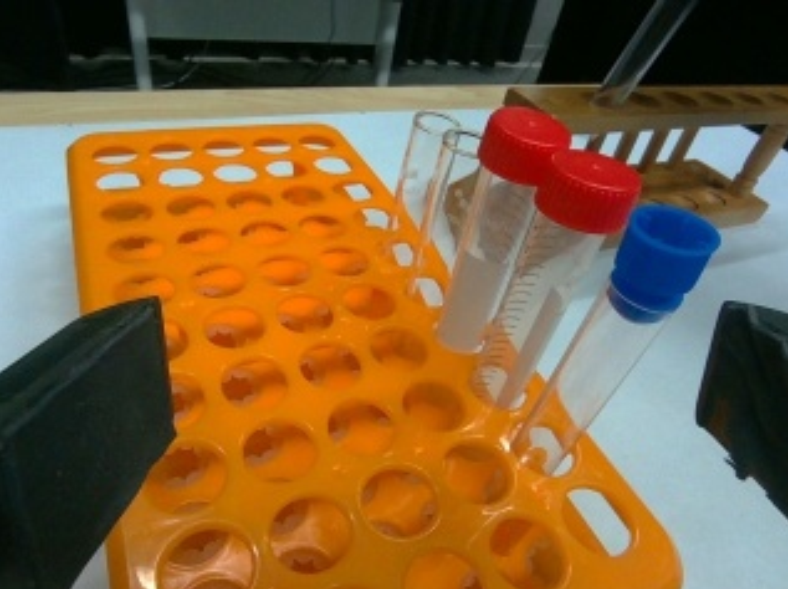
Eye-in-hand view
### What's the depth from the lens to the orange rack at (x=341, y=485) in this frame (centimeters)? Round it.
Approximately 13 centimeters.

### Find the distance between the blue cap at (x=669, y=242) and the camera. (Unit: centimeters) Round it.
Approximately 10 centimeters.

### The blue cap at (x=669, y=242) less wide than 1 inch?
Yep.

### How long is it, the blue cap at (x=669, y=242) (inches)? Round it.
Approximately 1 inch.

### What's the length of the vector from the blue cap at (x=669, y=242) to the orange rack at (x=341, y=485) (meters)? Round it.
Approximately 0.09 meters.

